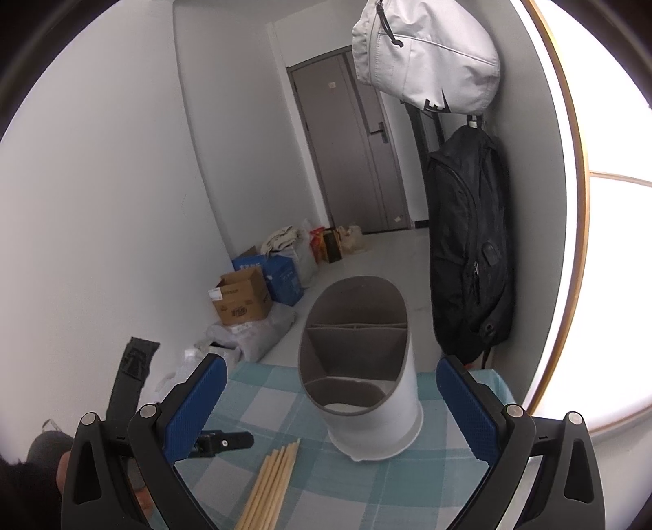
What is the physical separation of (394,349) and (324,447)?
0.16m

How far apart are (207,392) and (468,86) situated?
0.43 m

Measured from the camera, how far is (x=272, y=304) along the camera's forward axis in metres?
1.32

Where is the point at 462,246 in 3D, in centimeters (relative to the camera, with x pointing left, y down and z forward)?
(-20.1, -5.6, 35.3)

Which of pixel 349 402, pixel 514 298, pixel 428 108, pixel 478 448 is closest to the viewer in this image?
pixel 478 448

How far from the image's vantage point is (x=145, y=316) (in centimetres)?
87.8

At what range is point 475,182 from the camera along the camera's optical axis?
316 millimetres

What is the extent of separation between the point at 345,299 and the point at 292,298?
127.8 cm

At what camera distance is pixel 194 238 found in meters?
1.16

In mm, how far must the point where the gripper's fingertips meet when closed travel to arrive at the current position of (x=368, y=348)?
110

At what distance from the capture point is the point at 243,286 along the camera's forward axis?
1137 millimetres

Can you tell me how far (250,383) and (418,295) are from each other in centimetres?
107.2

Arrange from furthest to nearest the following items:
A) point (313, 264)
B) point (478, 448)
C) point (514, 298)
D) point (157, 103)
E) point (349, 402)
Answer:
point (313, 264), point (157, 103), point (514, 298), point (349, 402), point (478, 448)

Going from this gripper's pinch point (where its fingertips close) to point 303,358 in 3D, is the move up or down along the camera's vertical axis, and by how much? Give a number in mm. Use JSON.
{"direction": "down", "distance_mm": 40}

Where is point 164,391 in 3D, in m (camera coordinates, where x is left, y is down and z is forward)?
(0.683, 0.443, 0.776)

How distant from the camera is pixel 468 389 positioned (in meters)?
0.08

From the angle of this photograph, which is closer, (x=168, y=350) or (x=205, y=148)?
(x=168, y=350)

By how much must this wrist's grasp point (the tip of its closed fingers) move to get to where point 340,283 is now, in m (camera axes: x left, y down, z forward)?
(-0.006, -0.034, 0.132)

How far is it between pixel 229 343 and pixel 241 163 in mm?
1200

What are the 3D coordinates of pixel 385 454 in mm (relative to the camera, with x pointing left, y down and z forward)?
(-54, 180, 214)

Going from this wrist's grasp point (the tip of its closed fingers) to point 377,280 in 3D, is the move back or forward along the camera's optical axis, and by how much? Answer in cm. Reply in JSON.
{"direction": "forward", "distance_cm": 11.2}

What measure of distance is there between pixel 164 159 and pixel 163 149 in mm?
55

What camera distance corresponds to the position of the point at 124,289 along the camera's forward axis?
79.4cm

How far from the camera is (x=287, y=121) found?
2106mm

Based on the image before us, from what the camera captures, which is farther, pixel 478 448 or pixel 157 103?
pixel 157 103

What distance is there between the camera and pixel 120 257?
776 mm

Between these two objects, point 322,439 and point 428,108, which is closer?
point 322,439
